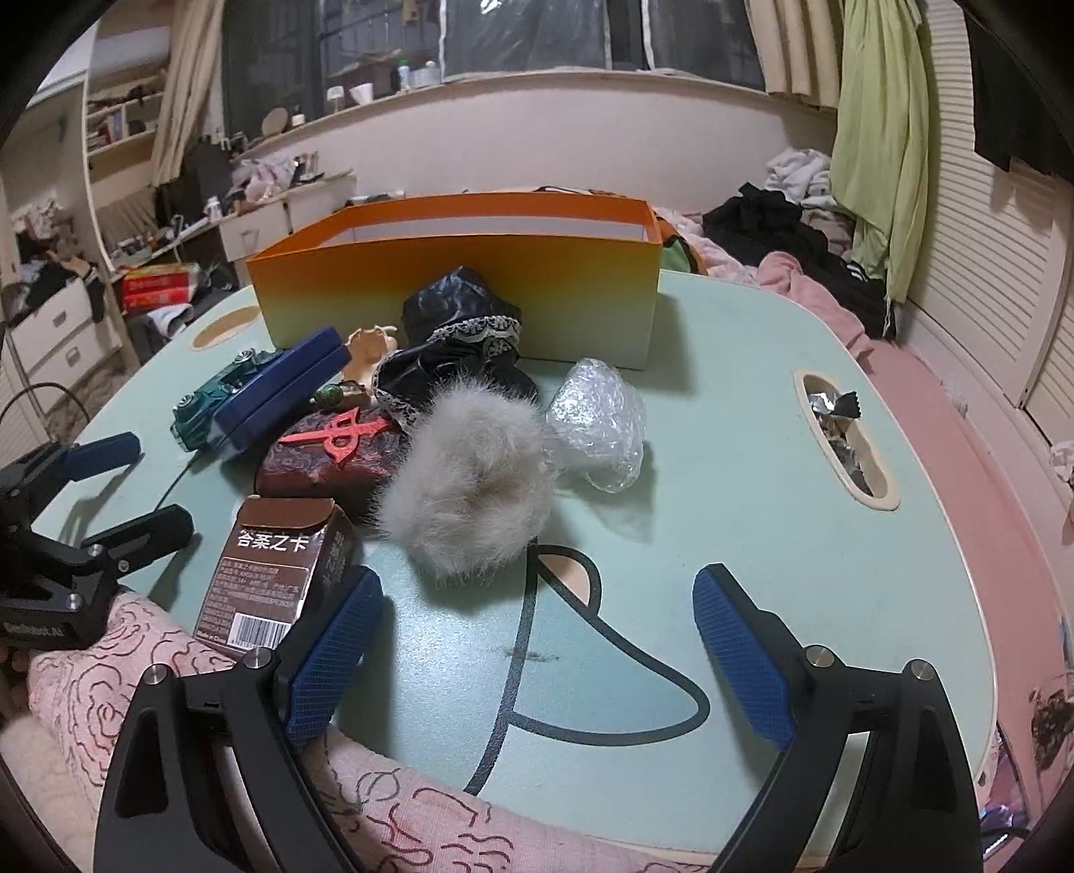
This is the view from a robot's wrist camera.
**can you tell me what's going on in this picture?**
a robot gripper is reaching over a small table holding a pile of odds and ends, including a fluffy grey ball, a crumpled clear plastic wad and a little brown box, with a messy room behind it.

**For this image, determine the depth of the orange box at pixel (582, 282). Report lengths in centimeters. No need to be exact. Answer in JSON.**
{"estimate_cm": 17}

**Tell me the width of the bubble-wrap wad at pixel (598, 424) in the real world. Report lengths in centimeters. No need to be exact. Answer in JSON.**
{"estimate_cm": 3}

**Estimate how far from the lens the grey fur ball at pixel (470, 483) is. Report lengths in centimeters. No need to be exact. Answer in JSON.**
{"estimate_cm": 10}

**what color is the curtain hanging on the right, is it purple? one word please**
green

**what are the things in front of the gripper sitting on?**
a light blue-green tabletop

